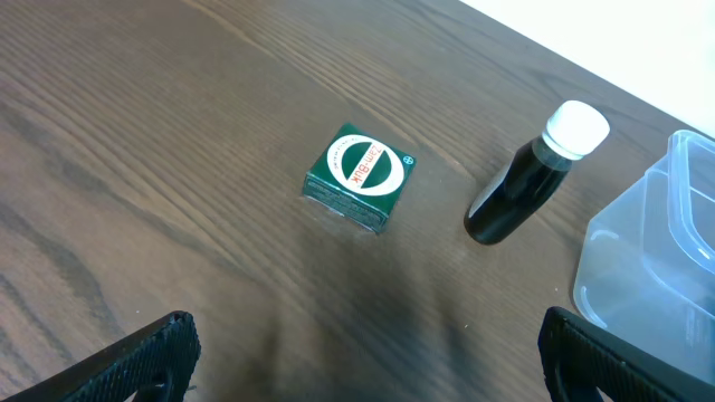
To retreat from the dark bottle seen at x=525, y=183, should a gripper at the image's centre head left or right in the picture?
left
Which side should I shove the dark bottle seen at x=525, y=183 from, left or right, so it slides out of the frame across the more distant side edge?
right
